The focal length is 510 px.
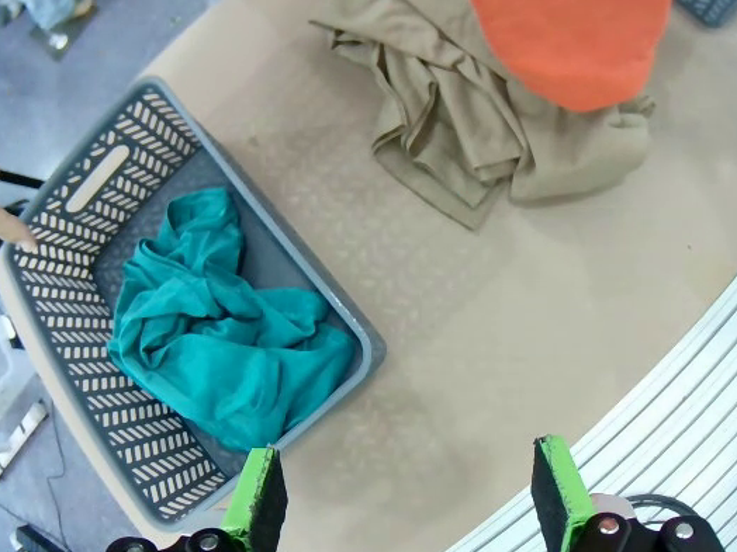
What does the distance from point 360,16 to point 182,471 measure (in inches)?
16.88

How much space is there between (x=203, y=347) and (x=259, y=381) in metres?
0.050

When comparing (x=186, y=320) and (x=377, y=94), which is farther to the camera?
(x=377, y=94)

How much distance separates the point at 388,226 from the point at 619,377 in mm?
240

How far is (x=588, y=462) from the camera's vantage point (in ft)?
1.695

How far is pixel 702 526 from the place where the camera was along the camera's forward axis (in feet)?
0.272

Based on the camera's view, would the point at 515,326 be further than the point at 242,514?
Yes

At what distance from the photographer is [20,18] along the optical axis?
181.6 cm

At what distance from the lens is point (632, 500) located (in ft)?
1.625

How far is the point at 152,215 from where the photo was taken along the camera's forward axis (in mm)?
491

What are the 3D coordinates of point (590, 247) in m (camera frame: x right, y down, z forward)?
(0.190, -0.025, 0.411)

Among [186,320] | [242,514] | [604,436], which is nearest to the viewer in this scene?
[242,514]

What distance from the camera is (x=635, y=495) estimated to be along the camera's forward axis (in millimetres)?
500

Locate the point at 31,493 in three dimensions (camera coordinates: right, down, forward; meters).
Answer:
(-1.270, 0.793, 1.491)

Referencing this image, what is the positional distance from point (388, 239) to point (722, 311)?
41.2 cm

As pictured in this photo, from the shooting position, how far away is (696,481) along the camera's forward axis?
486 millimetres

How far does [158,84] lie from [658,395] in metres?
0.596

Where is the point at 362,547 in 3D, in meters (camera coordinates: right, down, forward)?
(-0.007, 0.245, 0.418)

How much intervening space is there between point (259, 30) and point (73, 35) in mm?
1779

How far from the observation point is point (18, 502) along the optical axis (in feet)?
4.931

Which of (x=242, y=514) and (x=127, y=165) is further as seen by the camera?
(x=127, y=165)

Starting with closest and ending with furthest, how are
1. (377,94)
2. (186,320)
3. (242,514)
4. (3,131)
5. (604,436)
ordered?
(242,514) < (186,320) < (377,94) < (604,436) < (3,131)

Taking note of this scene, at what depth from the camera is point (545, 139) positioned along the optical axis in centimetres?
37.2
